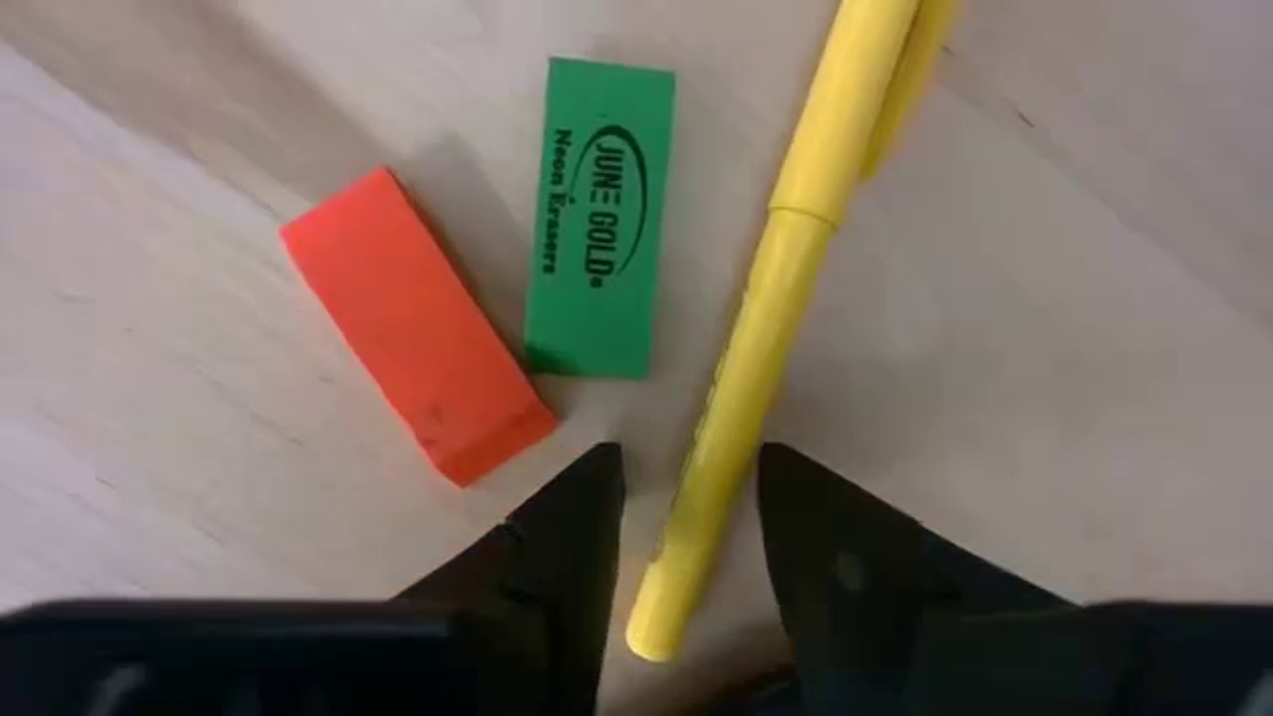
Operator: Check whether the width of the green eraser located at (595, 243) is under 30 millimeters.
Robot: Yes.
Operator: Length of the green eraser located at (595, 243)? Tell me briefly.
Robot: around 46 millimeters
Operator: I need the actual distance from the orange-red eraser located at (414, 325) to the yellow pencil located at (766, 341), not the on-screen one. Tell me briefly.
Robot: Close to 52 millimeters.
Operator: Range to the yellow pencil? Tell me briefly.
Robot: Close to 97 millimeters.
